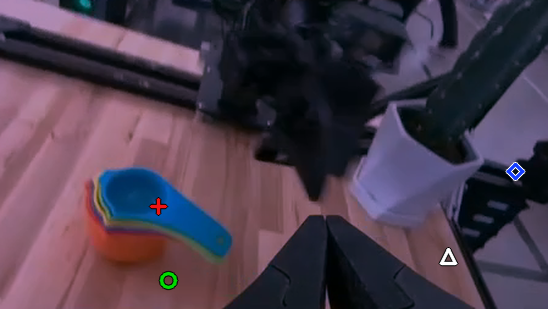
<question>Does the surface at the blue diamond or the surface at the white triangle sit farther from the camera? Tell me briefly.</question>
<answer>The surface at the blue diamond, by depth.</answer>
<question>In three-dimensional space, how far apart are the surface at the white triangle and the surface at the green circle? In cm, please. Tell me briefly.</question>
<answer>Straight line: 39.7cm.</answer>
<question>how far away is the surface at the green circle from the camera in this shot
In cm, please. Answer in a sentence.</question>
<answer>The depth is 40.0cm.</answer>
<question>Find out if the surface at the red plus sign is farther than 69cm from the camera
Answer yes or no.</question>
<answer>no</answer>
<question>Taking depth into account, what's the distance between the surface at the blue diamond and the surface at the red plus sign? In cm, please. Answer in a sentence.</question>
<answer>It's about 74.1cm.</answer>
